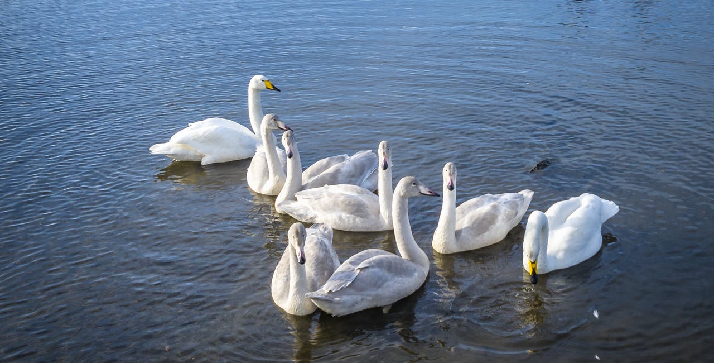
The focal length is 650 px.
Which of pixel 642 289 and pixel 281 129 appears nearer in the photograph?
pixel 642 289

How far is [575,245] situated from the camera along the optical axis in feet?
30.4

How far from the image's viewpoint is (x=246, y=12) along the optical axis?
28.8m

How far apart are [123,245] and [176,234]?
2.78ft

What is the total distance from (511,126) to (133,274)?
8706mm

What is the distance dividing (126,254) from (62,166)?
14.4ft

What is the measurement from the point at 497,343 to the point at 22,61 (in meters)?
20.0

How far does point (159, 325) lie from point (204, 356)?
967 millimetres

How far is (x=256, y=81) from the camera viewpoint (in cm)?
1450

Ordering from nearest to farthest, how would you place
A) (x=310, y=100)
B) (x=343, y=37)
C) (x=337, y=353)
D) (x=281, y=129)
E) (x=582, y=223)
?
1. (x=337, y=353)
2. (x=582, y=223)
3. (x=281, y=129)
4. (x=310, y=100)
5. (x=343, y=37)

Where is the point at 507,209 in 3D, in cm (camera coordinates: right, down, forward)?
(237, 44, 1016)

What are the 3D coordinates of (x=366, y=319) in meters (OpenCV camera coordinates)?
(0.13, 1.78, 8.41)

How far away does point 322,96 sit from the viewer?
17.3 metres

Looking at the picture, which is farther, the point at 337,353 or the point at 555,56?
the point at 555,56

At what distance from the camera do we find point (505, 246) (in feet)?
33.1

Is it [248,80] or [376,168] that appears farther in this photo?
[248,80]

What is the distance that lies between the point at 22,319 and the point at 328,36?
17.0 metres

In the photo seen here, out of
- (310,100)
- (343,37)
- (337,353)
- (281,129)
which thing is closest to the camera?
(337,353)

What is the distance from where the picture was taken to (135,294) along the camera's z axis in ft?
29.9

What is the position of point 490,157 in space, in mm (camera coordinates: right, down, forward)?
(2672, -487, 13008)

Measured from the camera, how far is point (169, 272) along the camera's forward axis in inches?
378

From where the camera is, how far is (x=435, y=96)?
54.7 feet

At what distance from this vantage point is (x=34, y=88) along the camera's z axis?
18750 millimetres
